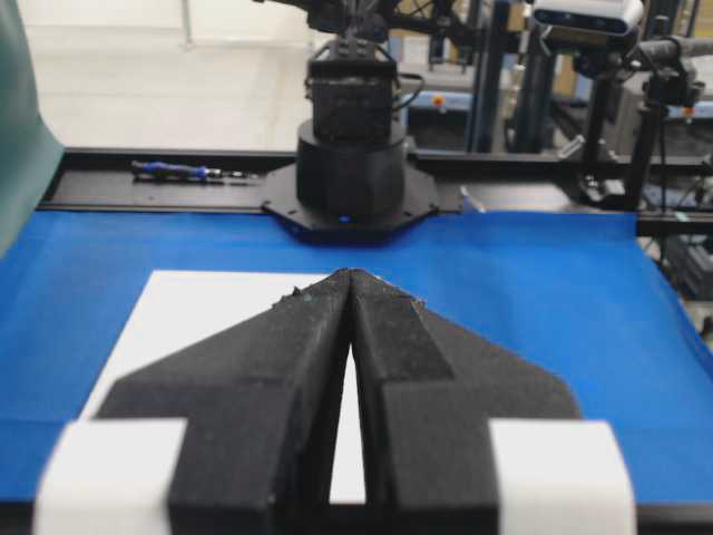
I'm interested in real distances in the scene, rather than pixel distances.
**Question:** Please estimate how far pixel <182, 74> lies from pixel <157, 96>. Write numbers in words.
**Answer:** Thirty-five centimetres.

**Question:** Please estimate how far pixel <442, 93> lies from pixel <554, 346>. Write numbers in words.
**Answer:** Three hundred thirty-five centimetres.

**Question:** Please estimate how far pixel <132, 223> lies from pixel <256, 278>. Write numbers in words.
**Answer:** Nineteen centimetres.

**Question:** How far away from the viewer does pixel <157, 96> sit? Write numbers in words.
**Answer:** Three hundred twenty-seven centimetres.

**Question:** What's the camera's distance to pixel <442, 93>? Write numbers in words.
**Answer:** Three hundred thirty-four centimetres.

